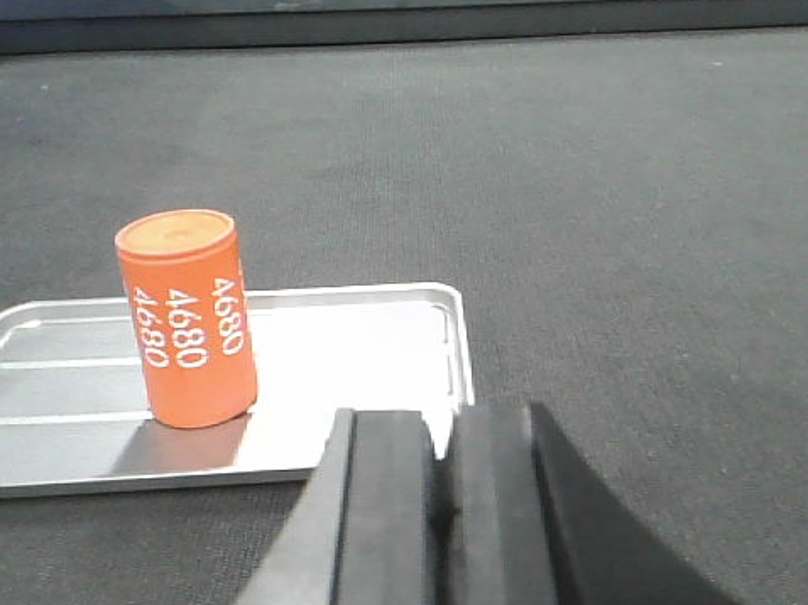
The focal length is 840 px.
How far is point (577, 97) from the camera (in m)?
0.787
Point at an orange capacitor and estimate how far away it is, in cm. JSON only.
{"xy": [188, 318], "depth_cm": 32.5}
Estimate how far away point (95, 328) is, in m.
0.424
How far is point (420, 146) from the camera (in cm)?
67.7
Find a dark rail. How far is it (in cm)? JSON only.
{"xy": [398, 17], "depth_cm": 101.8}
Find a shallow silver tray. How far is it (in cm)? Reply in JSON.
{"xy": [26, 396], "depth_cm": 37.2}
